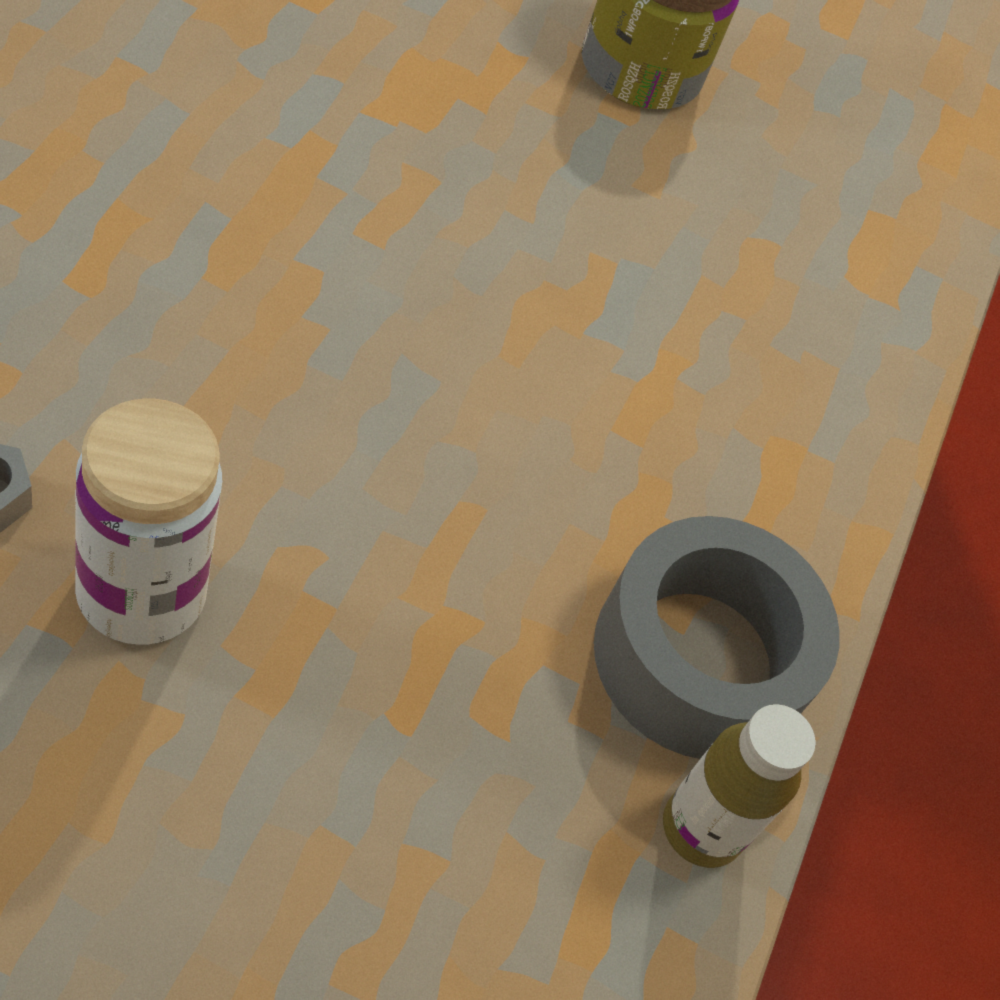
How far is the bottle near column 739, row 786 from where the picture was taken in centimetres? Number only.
71.0
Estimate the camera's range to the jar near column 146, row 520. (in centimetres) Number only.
67.8
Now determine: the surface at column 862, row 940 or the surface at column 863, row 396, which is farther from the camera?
surface at column 862, row 940
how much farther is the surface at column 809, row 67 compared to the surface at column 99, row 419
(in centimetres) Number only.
42.3
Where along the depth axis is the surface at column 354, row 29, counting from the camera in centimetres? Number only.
103.3
